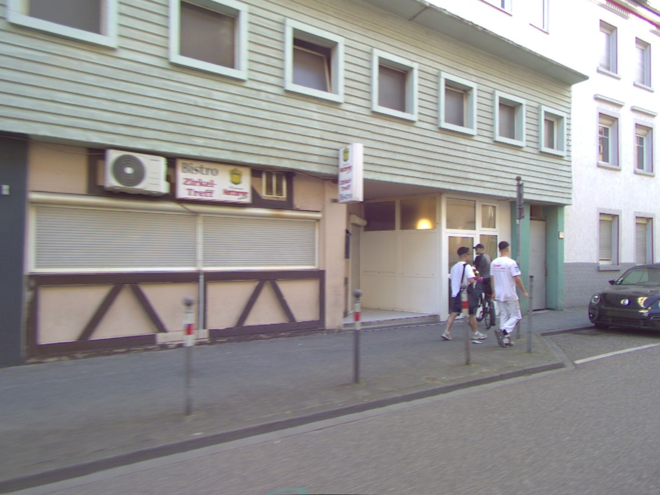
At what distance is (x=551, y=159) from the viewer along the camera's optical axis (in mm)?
11409

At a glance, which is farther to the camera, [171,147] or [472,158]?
[472,158]

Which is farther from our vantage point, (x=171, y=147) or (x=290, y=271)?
(x=290, y=271)

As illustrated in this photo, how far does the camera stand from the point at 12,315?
17.4 feet

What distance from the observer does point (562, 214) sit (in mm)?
12142

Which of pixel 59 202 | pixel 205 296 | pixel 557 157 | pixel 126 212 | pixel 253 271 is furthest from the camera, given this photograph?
pixel 557 157

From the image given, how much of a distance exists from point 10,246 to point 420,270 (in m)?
7.95

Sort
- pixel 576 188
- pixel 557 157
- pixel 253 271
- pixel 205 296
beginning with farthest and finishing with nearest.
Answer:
pixel 576 188
pixel 557 157
pixel 253 271
pixel 205 296

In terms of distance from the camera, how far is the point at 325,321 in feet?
25.7

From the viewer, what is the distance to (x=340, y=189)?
7508 millimetres

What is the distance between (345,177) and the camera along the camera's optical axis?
24.0ft

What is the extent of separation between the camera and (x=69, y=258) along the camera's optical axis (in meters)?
5.74

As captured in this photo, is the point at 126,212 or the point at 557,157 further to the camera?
the point at 557,157

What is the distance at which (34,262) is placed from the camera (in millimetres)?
5521

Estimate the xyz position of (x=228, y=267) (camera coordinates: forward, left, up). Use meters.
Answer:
(6.97, 1.74, -0.34)

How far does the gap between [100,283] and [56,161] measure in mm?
1716

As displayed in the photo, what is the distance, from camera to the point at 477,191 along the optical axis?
9.80 meters

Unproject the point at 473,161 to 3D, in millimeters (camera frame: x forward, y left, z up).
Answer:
(9694, -3422, 1954)

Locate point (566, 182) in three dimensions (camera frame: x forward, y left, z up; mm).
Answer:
(11813, -6881, 1814)

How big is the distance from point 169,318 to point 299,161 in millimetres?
3324

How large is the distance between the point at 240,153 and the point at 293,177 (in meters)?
1.21

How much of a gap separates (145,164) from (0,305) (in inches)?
100.0

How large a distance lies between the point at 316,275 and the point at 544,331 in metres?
5.10
